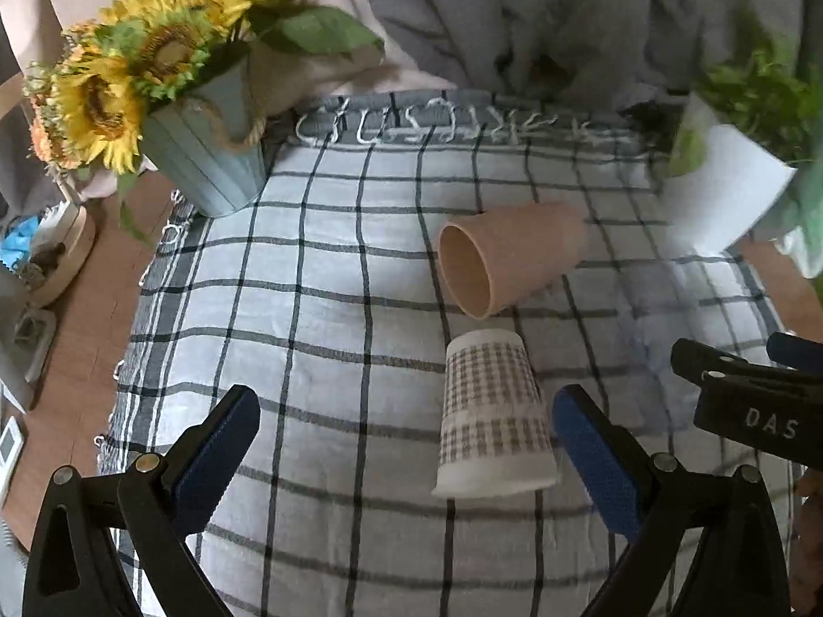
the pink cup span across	0.070 meters
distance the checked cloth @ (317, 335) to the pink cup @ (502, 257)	0.151 meters
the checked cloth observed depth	0.272 meters
